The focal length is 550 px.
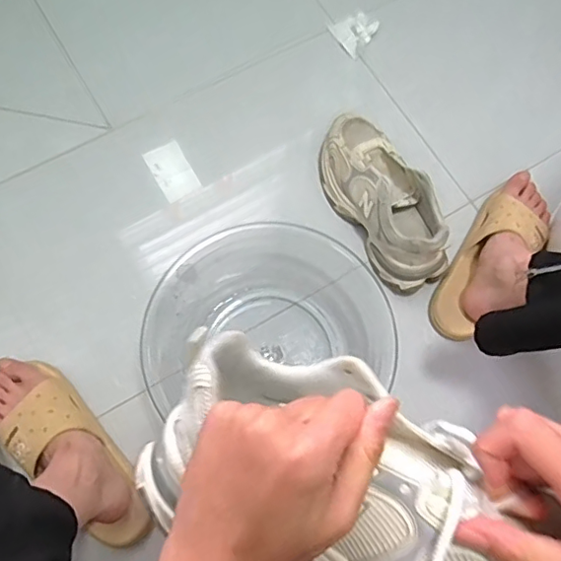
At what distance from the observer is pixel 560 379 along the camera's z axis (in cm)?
79.3

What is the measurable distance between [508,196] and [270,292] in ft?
1.290

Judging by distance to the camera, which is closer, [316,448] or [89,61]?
[316,448]

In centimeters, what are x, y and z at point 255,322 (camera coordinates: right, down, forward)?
(-3.7, 6.4, 82.8)

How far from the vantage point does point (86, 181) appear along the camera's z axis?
2.993ft

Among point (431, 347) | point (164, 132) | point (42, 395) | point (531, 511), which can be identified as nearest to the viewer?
point (531, 511)

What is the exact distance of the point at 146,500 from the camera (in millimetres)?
354

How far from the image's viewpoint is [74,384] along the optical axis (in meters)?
0.811

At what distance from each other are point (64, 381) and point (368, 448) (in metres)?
0.618

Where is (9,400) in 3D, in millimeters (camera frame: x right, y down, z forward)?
(-362, 161, 743)

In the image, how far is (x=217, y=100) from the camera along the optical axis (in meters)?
0.983

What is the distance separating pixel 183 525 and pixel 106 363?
23.74 inches

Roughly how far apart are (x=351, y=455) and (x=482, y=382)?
58.2cm

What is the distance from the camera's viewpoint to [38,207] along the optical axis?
0.894 metres

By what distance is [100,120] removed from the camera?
37.04 inches

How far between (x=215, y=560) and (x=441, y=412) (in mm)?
582

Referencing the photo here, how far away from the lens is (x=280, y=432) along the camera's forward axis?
0.253m

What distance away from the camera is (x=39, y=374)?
2.534ft

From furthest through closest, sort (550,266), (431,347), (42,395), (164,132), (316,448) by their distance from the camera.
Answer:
(164,132) > (431,347) > (42,395) > (550,266) > (316,448)

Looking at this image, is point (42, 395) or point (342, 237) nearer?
point (42, 395)

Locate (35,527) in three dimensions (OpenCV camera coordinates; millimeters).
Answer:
(-215, 217, 486)

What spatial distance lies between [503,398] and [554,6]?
0.744 m

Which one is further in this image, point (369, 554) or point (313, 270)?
point (313, 270)
